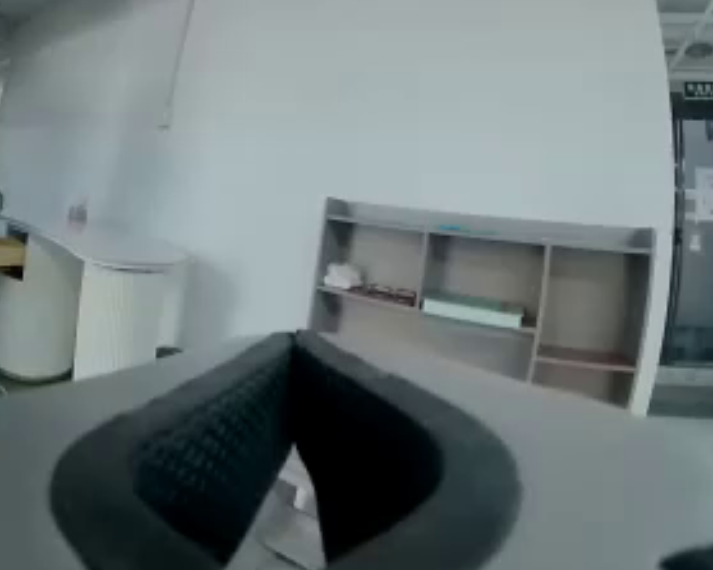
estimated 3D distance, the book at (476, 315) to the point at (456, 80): 69.1 cm
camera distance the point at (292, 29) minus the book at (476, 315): 28.7 cm
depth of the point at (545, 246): 93.2 cm
